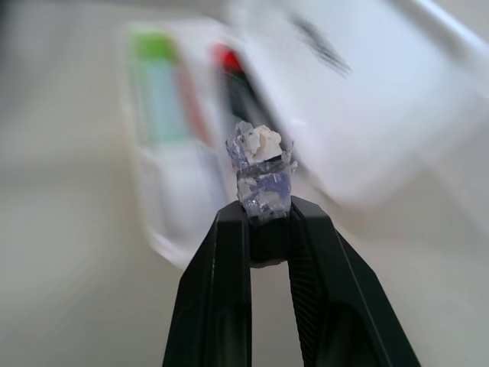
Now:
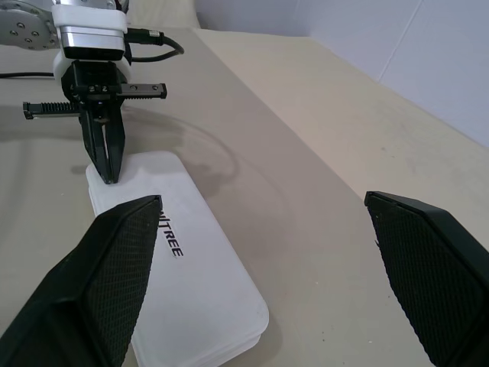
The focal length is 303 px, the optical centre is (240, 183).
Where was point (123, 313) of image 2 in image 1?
on the gripper
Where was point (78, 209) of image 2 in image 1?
[126, 75]
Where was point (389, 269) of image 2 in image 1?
on the gripper
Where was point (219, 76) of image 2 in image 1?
out of view
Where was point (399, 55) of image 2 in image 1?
out of view
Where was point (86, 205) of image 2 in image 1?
[136, 72]
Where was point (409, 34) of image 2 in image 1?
out of view
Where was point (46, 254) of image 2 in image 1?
[87, 119]
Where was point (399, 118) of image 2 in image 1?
out of view
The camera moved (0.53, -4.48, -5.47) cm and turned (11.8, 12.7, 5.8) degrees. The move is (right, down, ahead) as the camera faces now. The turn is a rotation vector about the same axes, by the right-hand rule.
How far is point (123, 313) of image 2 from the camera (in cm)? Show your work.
In image 1: it moves with the camera, so can't triangulate
Depth ≈ 7.0 cm
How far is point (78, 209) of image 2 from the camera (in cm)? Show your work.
In image 1: (126, 75)
Lens distortion: small
With the camera's turn undone = (126, 75) rotated by (-11.8, -12.7, -5.8) degrees = (41, 149)
Shift in y = 149 − 209 = -60 px
Pixels from centre = 149 − 183 = -34 px
Depth = (focal length × move down − pixels from centre × move ahead) / shift = (303 × (-4.48) − (-34) × (-5.47)) / (-60) = (-1357.44 − 185.98) / (-60) = -1543.42 / (-60) = 25.7 cm
